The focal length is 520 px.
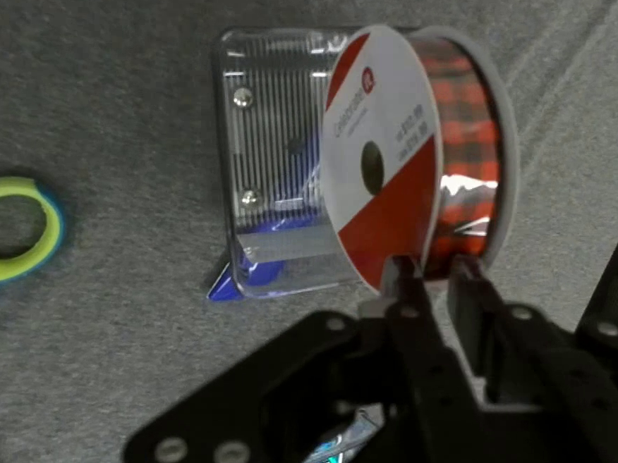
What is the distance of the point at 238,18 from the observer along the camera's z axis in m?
0.250

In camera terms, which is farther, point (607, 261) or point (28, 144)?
point (607, 261)

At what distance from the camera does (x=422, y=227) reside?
16.1 centimetres

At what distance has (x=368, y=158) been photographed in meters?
0.193

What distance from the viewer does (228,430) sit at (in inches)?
3.46

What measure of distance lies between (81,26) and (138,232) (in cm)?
9.6

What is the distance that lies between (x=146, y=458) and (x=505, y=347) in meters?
0.078

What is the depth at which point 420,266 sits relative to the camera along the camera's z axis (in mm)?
162

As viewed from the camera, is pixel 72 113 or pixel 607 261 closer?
pixel 72 113

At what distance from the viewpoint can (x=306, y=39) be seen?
0.261m

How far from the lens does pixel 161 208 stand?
266mm

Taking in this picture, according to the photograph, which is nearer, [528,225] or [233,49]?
[233,49]

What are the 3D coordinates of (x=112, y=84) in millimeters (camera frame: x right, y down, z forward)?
(-86, -64, 235)

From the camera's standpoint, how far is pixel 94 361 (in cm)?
28.0

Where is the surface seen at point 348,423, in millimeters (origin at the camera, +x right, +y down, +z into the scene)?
(10, 46, 122)

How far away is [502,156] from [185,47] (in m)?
0.159

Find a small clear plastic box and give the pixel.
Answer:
(274, 142)

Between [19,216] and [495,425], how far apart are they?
22.1 centimetres
